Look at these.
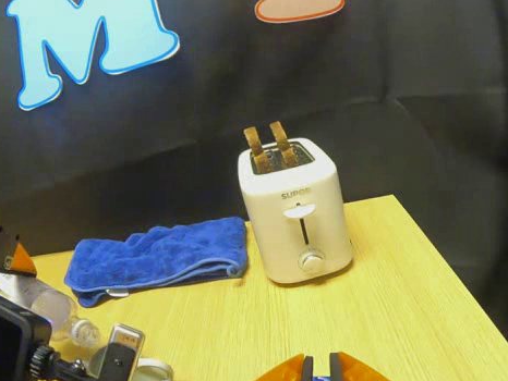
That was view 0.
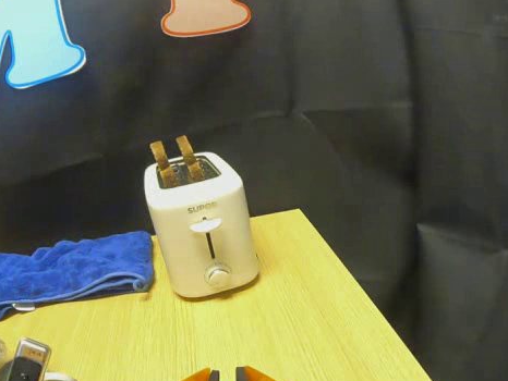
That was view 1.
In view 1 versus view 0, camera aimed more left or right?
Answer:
Right
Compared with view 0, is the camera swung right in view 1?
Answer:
Yes
